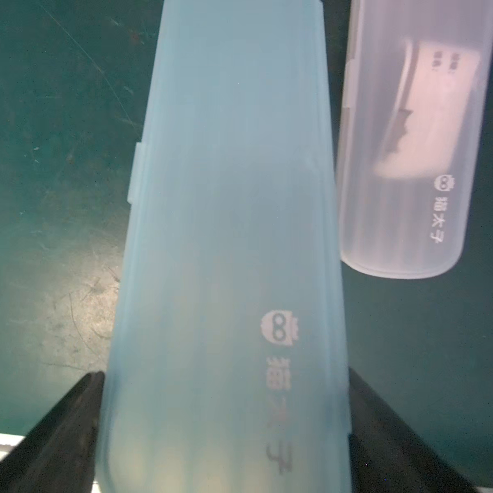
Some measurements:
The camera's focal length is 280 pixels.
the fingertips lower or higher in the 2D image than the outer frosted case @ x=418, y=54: lower
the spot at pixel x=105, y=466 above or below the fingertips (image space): below
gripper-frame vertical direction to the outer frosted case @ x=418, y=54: up
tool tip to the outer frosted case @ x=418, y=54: 20.8cm
